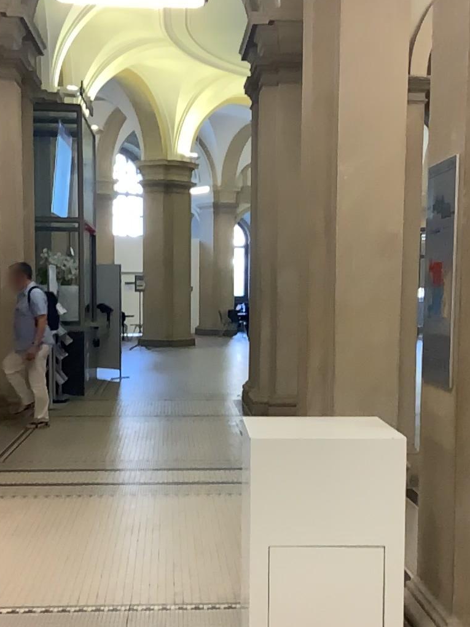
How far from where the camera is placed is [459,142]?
12.4 ft

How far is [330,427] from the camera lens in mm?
3723

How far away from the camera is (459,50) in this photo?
380cm

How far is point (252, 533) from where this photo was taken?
3699mm

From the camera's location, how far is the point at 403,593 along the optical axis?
4035 millimetres
